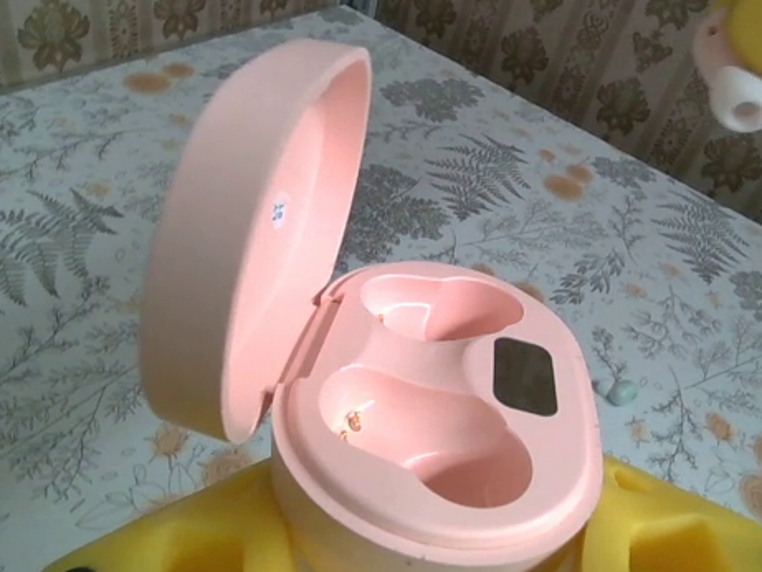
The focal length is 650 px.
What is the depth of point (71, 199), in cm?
46.5
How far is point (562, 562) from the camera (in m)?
0.069
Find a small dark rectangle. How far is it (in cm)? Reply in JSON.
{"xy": [524, 377], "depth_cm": 8.4}
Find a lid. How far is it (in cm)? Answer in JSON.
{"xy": [245, 143], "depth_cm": 5.5}
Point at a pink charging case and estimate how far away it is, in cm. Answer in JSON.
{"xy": [385, 476], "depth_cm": 6.4}
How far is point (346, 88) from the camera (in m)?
0.089
